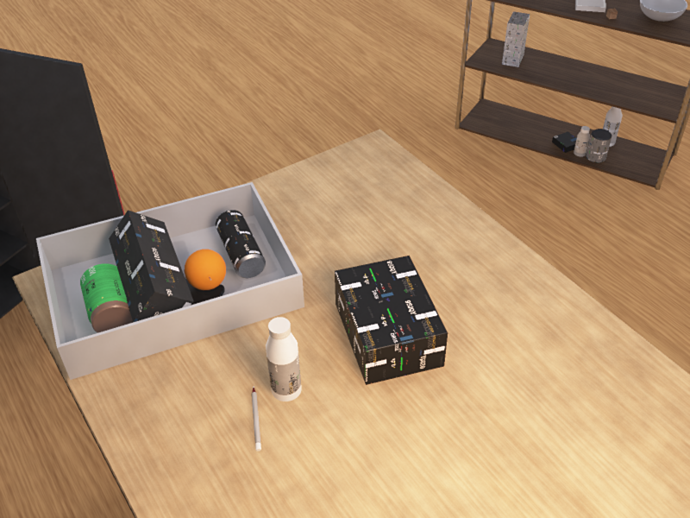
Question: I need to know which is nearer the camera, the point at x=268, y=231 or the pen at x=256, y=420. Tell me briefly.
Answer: Going with the pen at x=256, y=420.

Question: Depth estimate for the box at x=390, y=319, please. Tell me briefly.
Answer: About 3.8 ft.

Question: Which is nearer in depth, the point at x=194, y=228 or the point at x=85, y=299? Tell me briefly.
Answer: The point at x=85, y=299 is closer.

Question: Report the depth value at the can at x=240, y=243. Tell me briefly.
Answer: Approximately 4.4 ft.

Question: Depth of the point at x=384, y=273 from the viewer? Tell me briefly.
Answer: Close to 4.1 ft.

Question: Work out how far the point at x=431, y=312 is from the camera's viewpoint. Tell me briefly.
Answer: About 3.9 ft from the camera.

